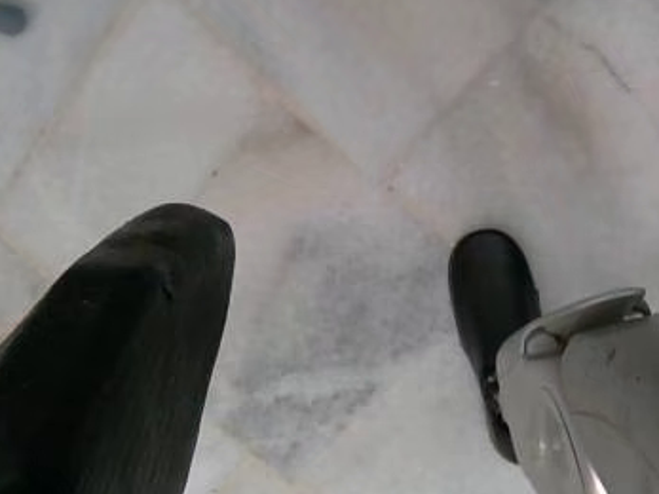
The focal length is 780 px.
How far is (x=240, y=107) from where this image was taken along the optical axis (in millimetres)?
648

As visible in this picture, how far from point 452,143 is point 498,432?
23.8 centimetres

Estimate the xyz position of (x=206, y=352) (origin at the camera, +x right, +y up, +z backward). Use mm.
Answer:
(-15, -12, -95)

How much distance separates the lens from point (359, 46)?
0.63 metres

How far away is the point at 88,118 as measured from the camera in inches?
26.32

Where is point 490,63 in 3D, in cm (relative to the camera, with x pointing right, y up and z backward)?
(13.4, 15.5, -61.7)

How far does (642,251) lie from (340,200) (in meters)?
0.26

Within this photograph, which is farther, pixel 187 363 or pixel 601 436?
pixel 601 436

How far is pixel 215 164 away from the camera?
2.145 ft

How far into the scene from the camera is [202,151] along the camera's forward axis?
0.66 meters

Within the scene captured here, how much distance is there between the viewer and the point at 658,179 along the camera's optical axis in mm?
604

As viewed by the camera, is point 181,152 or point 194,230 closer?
point 194,230

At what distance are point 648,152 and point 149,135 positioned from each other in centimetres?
42.2

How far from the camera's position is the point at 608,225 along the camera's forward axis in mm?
612

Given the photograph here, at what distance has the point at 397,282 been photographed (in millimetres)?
638

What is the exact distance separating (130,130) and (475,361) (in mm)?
348

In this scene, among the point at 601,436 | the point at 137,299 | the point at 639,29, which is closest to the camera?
the point at 137,299
